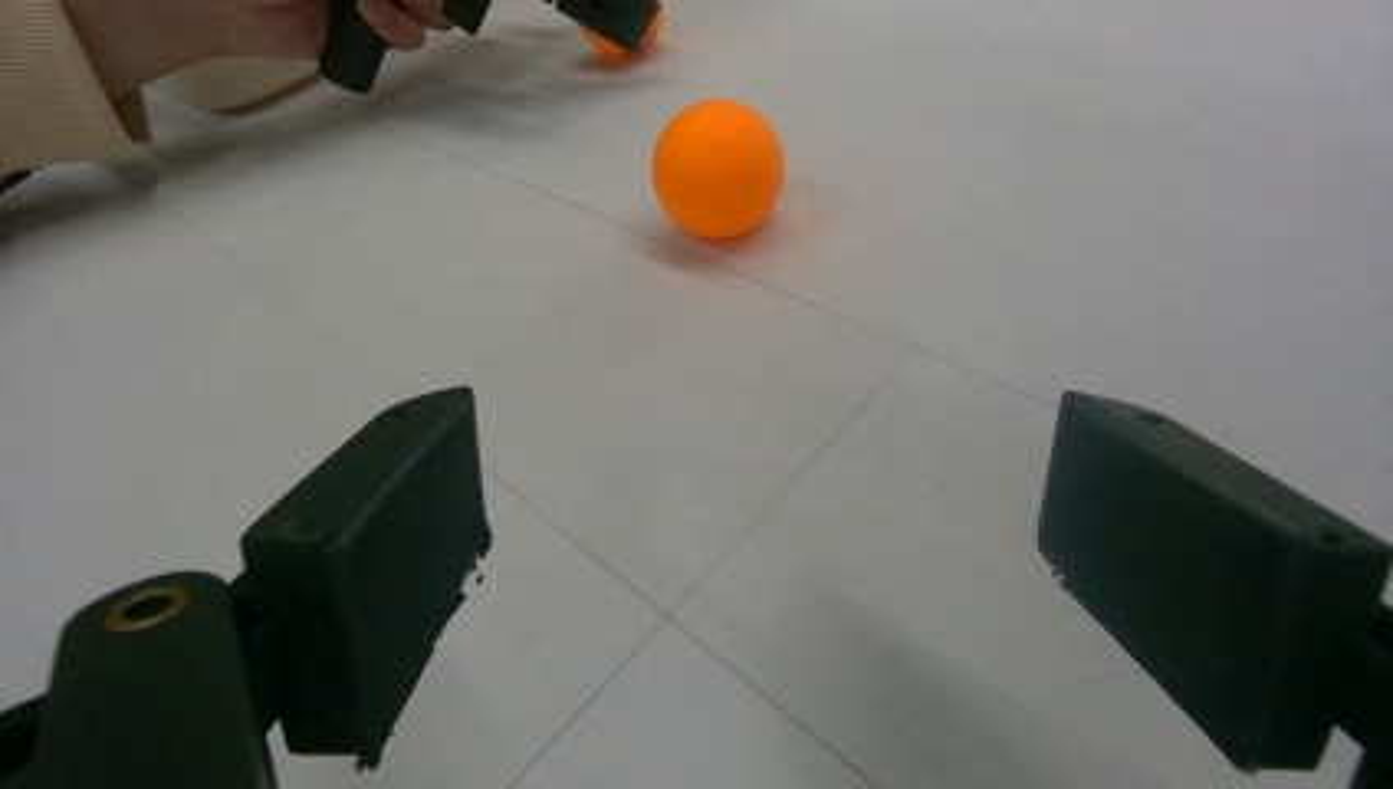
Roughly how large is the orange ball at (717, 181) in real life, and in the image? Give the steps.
Actual span ≈ 3.9 cm
Edge pixels: (717, 100), (717, 238)
Apparent span = 238 - 100 = 138 px
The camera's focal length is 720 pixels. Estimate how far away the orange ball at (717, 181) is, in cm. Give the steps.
Depth = focal length · actual span / apparent span = 720 · 3.9 / 138 = 20.3 cm
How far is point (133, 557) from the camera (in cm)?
17.3
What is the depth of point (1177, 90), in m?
0.25
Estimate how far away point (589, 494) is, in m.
0.17
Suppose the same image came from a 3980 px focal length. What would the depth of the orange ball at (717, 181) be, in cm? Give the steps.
Depth = focal length · actual span / apparent span = 3980 · 3.9 / 138 = 112.5 cm
